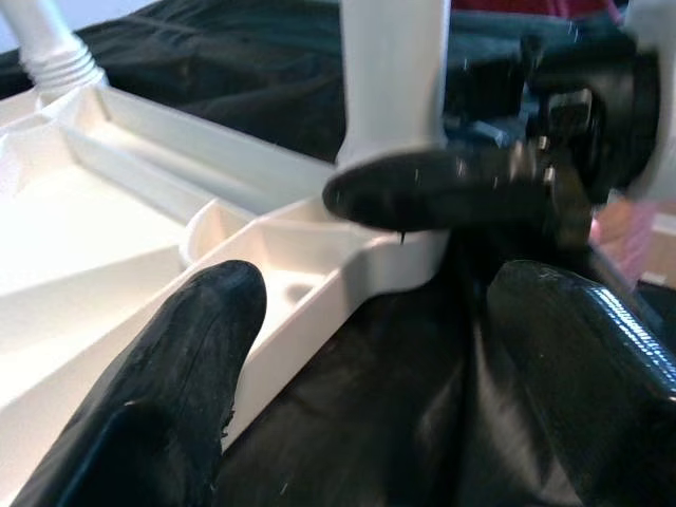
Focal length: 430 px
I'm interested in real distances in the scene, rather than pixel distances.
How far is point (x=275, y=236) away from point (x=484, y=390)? Around 0.106m.
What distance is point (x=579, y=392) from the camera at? Around 0.069m.
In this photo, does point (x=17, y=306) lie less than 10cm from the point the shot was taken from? No.
